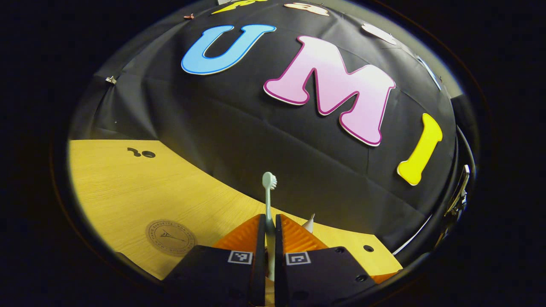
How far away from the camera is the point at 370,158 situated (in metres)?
0.308

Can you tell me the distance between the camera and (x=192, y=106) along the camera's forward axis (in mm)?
358

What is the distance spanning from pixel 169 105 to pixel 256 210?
1.718 ft

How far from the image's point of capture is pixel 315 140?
12.71 inches

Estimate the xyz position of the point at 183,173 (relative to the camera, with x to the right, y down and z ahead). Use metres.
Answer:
(-0.286, 0.064, 0.368)

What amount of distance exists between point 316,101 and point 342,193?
29.1 cm

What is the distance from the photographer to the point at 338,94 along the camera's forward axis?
28.6 cm

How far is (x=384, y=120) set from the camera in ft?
0.921

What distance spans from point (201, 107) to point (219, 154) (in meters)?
0.178

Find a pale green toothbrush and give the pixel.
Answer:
(269,181)

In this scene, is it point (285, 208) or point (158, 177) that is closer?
point (158, 177)

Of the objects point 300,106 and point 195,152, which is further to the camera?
point 195,152

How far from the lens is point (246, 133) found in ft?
1.146

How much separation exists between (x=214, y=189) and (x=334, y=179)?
350mm

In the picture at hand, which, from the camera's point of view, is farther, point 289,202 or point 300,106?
point 289,202

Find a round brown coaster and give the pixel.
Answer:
[170, 237]

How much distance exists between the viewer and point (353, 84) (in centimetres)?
27.3

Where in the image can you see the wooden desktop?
(128, 192)

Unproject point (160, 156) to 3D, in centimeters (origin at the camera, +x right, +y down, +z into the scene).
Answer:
(-40.4, 0.2, 37.0)

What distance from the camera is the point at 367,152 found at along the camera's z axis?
30.6cm
